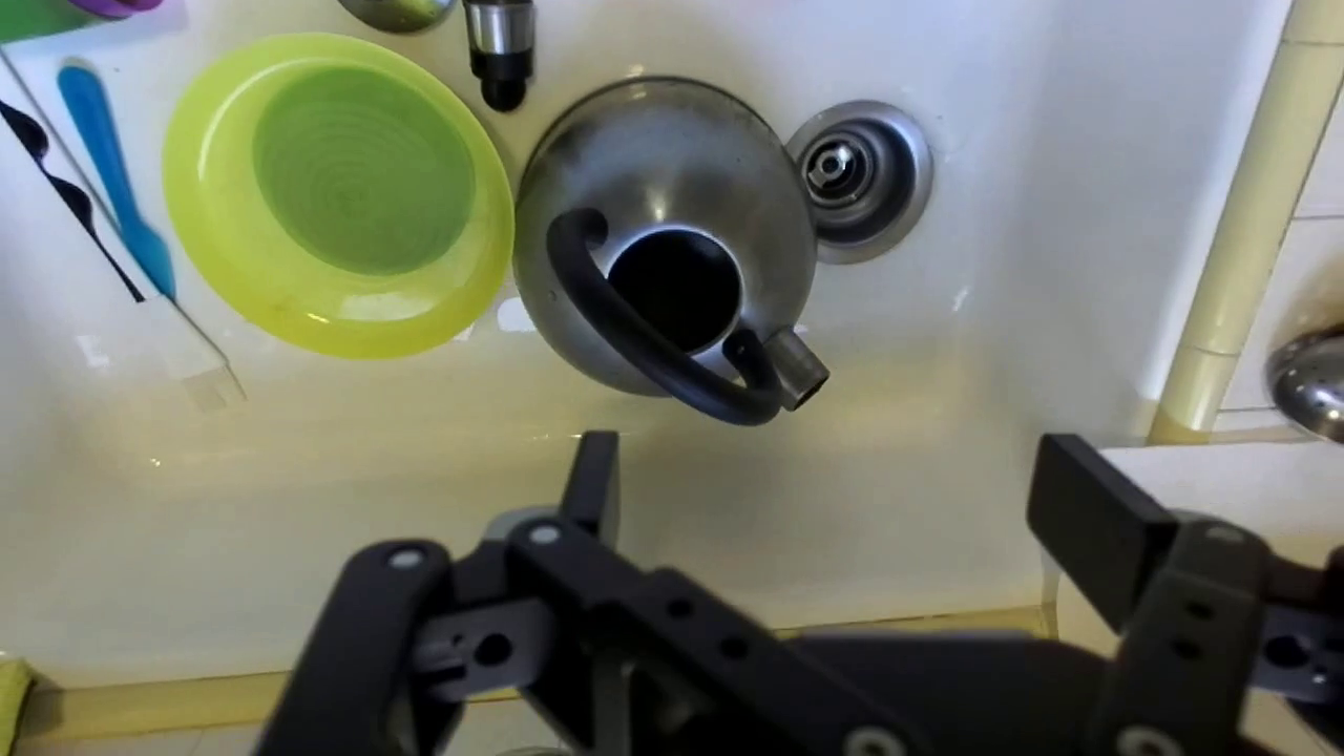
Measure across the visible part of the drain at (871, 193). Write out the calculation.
Actual span ≈ 10.7 cm
Opposite edges: (846, 104), (888, 250)
Apparent span = √((888 - 846)² + (250 - 104)²) = 152 px
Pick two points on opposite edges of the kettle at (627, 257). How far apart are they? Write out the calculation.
Actual span ≈ 17.6 cm
Opposite edges: (514, 268), (816, 240)
Apparent span = √((816 - 514)² + (268 - 240)²) = 303 px
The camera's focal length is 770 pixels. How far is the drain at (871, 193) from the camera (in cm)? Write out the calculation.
Distance = focal length · actual span / apparent span = 770 · 10.7 / 152 = 54.2 cm
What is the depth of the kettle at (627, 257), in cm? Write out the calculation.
Distance = focal length · actual span / apparent span = 770 · 17.6 / 303 = 44.7 cm
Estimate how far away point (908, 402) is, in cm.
61.2
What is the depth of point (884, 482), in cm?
60.9
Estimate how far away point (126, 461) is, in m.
0.56
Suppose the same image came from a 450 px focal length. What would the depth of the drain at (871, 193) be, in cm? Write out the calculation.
Distance = focal length · actual span / apparent span = 450 · 10.7 / 152 = 31.7 cm
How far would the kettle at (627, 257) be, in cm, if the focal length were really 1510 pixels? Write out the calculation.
Distance = focal length · actual span / apparent span = 1510 · 17.6 / 303 = 87.7 cm
